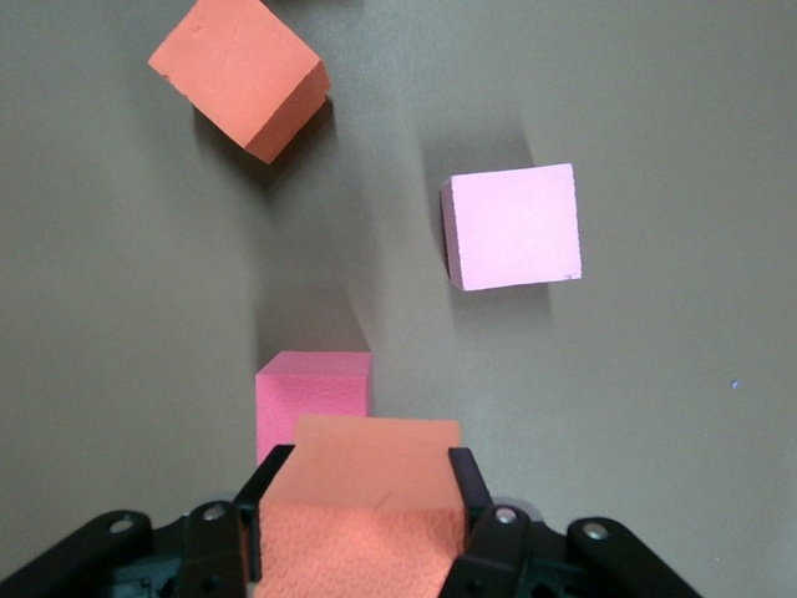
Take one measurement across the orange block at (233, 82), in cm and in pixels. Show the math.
Real size ≈ 5.7 cm
Endpoints: (206, 114), (284, 25)
Size in pixels = √((284 - 206)² + (114 - 25)²) = 118 px
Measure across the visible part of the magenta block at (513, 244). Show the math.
Real size ≈ 5.8 cm
Endpoints: (506, 171), (517, 284)
Size in pixels = √((517 - 506)² + (284 - 171)²) = 114 px
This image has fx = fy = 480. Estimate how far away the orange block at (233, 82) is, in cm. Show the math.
Distance from the camera = focal length × real size / size in pixels = 480 × 5.7 / 118 = 23.2 cm
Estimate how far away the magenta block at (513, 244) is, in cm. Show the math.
Distance from the camera = focal length × real size / size in pixels = 480 × 5.8 / 114 = 24.4 cm
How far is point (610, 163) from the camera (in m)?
0.30
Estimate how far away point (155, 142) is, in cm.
29.4
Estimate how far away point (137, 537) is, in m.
0.11
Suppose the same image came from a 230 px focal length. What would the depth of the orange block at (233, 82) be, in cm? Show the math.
Distance from the camera = focal length × real size / size in pixels = 230 × 5.7 / 118 = 11.1 cm
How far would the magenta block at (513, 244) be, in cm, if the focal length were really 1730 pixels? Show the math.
Distance from the camera = focal length × real size / size in pixels = 1730 × 5.8 / 114 = 88.0 cm
